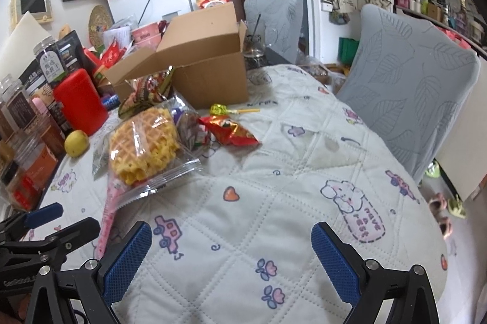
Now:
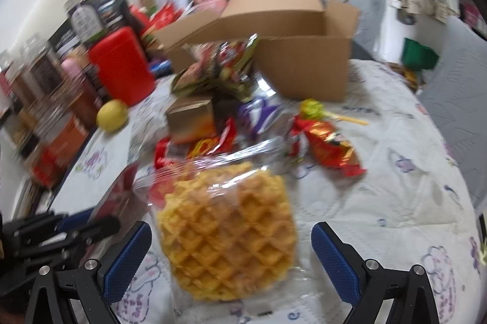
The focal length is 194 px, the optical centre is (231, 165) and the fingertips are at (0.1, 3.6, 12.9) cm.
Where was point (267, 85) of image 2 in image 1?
[181, 99]
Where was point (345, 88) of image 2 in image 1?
[249, 91]
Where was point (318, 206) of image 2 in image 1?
[223, 170]
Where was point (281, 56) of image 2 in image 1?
[191, 77]
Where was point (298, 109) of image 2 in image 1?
[209, 113]
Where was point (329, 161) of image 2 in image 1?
[226, 139]
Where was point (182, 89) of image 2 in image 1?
[126, 112]
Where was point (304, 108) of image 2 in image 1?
[212, 111]
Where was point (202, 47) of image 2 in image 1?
[136, 81]
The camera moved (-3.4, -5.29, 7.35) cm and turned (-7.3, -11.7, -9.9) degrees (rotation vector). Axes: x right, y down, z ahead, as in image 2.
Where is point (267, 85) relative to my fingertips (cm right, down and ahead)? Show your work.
Same point in image 1: (181, 99)
Lens distortion: too large to triangulate
Depth ~ 18.2 cm
Right of the camera ~ 3.6 cm
Down from the camera ~ -8.1 cm
Offset = (right, down, depth) - fingertips = (3.6, -8.1, 18.2) - (0.1, 3.6, 12.9) = (3.5, -11.7, 5.3) cm
Between the fingers? no
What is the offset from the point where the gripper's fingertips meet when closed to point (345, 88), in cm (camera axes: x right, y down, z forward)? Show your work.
Same point in image 1: (249, 91)
Lens distortion: too large to triangulate
Depth ~ 19.5 cm
Right of the camera ~ 13.9 cm
Down from the camera ~ -9.4 cm
Offset = (right, down, depth) - fingertips = (13.9, -9.4, 19.5) - (0.1, 3.6, 12.9) = (13.8, -13.0, 6.6) cm
Between the fingers? no
